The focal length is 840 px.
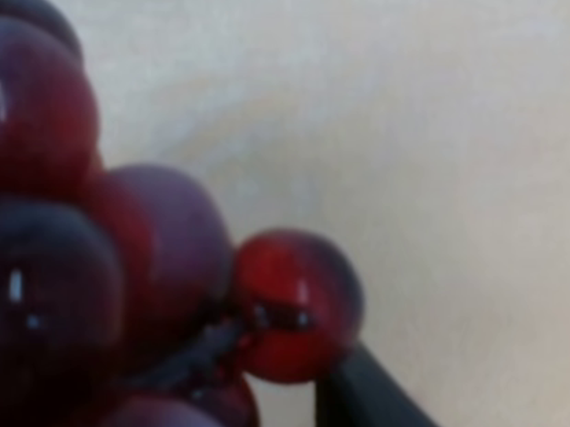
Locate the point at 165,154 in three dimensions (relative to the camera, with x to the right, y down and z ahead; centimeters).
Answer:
(-4.1, -2.0, 29.0)

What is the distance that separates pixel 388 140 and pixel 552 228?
67mm

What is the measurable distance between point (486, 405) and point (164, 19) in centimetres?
17.7

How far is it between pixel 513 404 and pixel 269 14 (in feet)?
0.542

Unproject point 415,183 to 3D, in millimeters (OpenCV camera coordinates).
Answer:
(47, -11, 303)

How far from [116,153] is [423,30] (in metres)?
0.129

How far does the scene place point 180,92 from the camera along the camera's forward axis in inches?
11.86

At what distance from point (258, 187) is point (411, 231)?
0.182 ft

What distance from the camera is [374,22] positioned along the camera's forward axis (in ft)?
1.073

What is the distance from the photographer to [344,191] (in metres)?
0.297

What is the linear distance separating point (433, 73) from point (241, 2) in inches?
3.07

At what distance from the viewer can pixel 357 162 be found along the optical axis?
302mm

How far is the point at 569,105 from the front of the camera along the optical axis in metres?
0.327

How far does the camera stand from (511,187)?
30.9cm

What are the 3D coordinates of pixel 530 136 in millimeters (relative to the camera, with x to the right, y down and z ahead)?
(92, -29, 319)

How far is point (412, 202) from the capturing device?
30.0 cm

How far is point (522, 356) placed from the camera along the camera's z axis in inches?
11.23

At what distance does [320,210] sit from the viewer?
0.959ft
